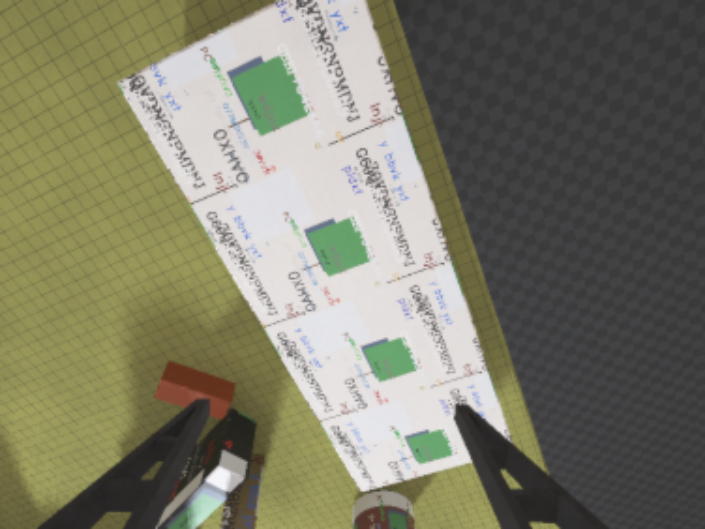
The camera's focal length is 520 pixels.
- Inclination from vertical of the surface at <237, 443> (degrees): 0
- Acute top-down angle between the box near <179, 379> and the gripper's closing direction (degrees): 25
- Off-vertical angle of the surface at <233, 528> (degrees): 0
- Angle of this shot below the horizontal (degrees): 62
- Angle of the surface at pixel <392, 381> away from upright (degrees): 90
